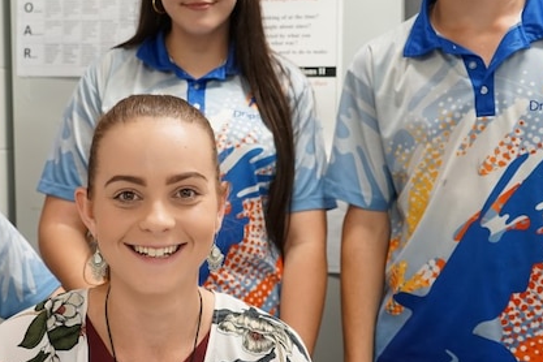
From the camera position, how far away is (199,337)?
1.08 m

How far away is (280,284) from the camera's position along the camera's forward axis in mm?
1461

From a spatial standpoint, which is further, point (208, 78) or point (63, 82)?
point (63, 82)

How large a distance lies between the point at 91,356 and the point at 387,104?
2.25 feet

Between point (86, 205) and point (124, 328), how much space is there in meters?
0.19

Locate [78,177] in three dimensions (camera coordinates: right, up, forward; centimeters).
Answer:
(-39, 1, 147)

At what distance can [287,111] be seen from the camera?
1438 millimetres

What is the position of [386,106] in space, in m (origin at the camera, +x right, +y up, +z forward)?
(0.21, 0.14, 1.37)

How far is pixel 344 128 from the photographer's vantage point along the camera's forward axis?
1.41 metres

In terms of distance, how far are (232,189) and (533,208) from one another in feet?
1.71

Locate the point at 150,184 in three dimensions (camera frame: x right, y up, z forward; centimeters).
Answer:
(-17, 0, 101)

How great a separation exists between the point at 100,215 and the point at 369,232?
22.6 inches

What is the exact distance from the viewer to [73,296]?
111 centimetres

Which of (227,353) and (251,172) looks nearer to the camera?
(227,353)

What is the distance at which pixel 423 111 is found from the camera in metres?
1.33

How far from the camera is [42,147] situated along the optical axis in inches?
85.3

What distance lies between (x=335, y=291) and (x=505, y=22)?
3.18 ft

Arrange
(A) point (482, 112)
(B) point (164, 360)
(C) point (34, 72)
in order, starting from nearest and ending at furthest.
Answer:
(B) point (164, 360)
(A) point (482, 112)
(C) point (34, 72)

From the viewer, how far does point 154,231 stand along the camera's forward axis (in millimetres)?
994

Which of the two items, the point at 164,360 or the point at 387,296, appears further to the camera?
the point at 387,296

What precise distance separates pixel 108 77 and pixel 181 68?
0.16 meters

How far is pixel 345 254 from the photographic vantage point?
1.42 m

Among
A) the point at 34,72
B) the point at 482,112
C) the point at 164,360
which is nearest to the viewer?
the point at 164,360
